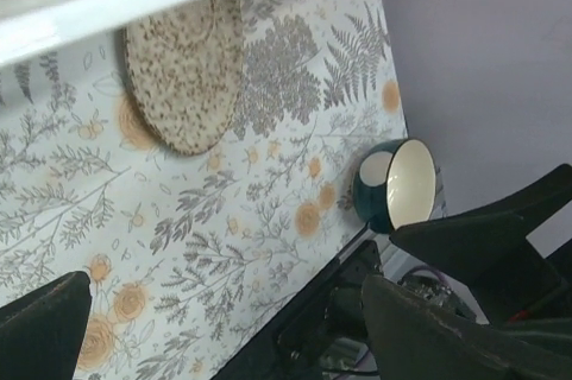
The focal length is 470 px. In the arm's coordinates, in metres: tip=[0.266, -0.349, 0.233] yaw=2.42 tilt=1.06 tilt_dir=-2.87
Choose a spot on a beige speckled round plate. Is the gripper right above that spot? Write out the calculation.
Beige speckled round plate: at (184, 49)
Going straight down, the gripper lands at: (4, 242)
Offset right in the image ≈ 0.133 m
Offset up in the image ≈ 0.147 m
Image right, in the arm's axes = (cos(yaw), sin(yaw)) = (cos(2.42), sin(2.42)) = (-0.751, 0.661)
Image up, in the arm's axes = (-sin(yaw), cos(yaw)) = (-0.661, -0.751)
Move = offset right × image right + offset up × image up = 0.133 × (-0.751, 0.661) + 0.147 × (-0.661, -0.751) = (-0.197, -0.022) m
Goal = tip + move = (0.266, -0.349) + (-0.197, -0.022) = (0.069, -0.371) m
Length of the move = √((-0.197)² + (-0.022)²) = 0.198 m
Lined up (within 0.02 m)? 0.198 ≥ 0.02, so no
